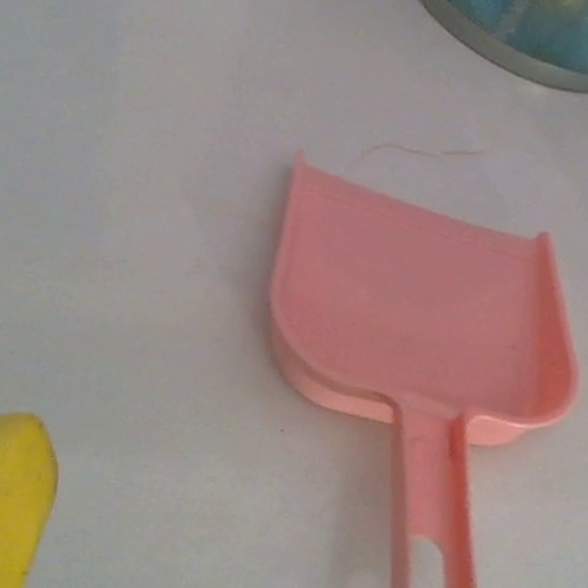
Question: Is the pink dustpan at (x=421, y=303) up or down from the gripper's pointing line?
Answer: down

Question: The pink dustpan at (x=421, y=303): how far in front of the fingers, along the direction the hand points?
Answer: approximately 18.9 cm

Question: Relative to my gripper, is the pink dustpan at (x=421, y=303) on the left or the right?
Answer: right

